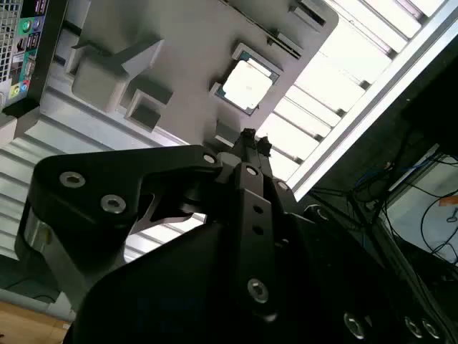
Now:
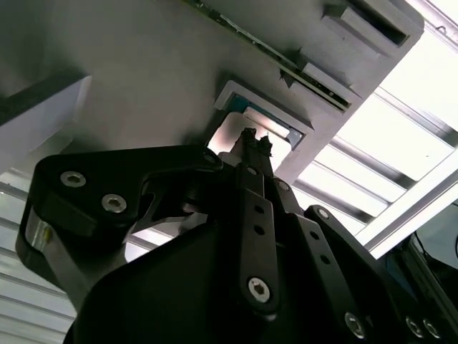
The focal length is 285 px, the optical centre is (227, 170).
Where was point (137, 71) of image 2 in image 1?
[190, 37]
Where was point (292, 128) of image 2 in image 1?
[273, 71]
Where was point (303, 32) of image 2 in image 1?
[279, 19]
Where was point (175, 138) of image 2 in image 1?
[207, 78]
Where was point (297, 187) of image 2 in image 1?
[276, 114]
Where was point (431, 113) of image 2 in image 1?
[349, 68]
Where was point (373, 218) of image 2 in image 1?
[323, 138]
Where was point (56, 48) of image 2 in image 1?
[148, 22]
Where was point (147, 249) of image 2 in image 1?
hidden
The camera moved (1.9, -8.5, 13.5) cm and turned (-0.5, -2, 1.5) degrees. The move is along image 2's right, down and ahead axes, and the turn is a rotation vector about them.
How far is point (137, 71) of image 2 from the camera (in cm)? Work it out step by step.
Same point in image 1: (190, 37)
Lens distortion: small
With the camera's turn undone = (190, 37) rotated by (0.5, 2, -1.5) degrees = (196, 35)
Disparity in x = 196 - 137 = 59 px
Pixels from centre = 196 - 227 = -31 px
Depth = (focal length * move right - pixels from centre * move ahead) / disparity = (285 * 1.9 - (-31) * 13.5) / 59 = (541.5 - (-418.5)) / 59 = 960 / 59 = 16.3 cm
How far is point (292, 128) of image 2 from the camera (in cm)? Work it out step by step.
Same point in image 1: (273, 71)
Lens distortion: small
With the camera's turn undone = (273, 71) rotated by (0.5, 2, -1.5) degrees = (281, 66)
Disparity in y = 66 - 128 = -62 px
Pixels from centre = 66 - 170 = -104 px
Depth = (focal length * move down - pixels from centre * move ahead) / disparity = (285 * (-8.5) - (-104) * 13.5) / (-62) = (-2422.5 - (-1404)) / (-62) = -1018.5 / (-62) = 16.4 cm
